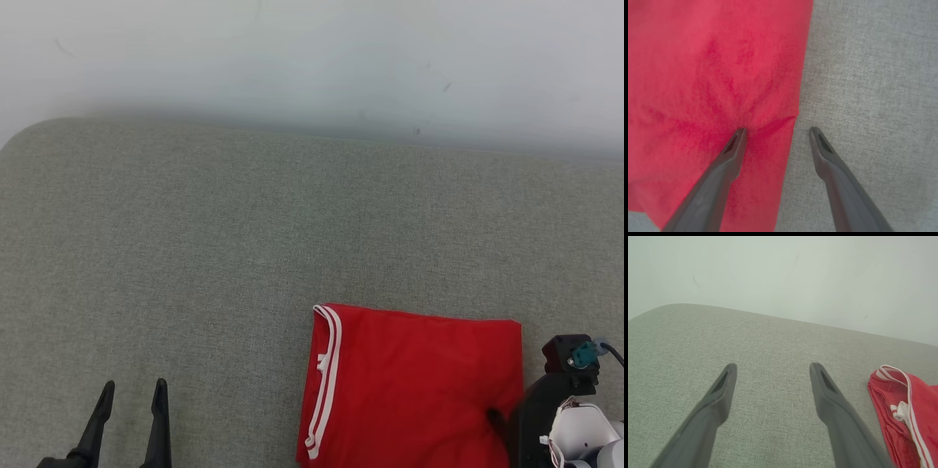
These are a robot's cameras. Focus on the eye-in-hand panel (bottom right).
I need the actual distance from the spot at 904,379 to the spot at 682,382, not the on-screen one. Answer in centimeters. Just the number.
27.8

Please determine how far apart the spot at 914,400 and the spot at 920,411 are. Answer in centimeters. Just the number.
1.3

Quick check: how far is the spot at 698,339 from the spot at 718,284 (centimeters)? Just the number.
35.5

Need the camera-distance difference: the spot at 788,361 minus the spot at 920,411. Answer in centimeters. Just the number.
7.7

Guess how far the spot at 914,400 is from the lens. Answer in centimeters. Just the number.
21.5

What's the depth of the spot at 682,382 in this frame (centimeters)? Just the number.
21.9

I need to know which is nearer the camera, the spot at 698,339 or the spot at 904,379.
spot at 904,379

